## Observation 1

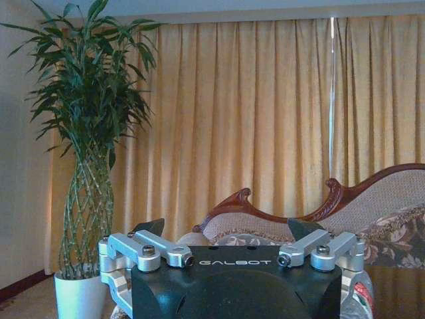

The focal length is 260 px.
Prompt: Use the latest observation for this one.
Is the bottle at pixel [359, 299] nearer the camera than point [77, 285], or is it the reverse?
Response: the bottle at pixel [359, 299]

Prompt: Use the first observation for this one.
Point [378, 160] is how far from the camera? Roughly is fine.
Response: 214 cm

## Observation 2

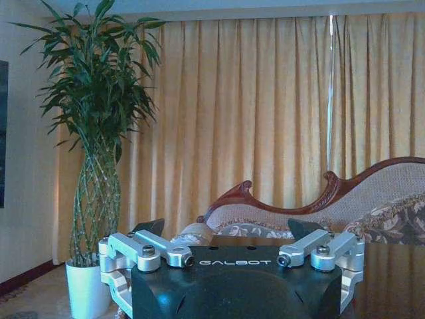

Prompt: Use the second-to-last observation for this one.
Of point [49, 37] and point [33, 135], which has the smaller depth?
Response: point [49, 37]

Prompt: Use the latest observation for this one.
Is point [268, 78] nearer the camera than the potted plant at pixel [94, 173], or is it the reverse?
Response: the potted plant at pixel [94, 173]

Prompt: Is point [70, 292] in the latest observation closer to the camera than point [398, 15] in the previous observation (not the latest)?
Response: yep

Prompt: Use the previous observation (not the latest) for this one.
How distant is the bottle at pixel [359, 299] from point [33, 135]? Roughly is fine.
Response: 256 cm

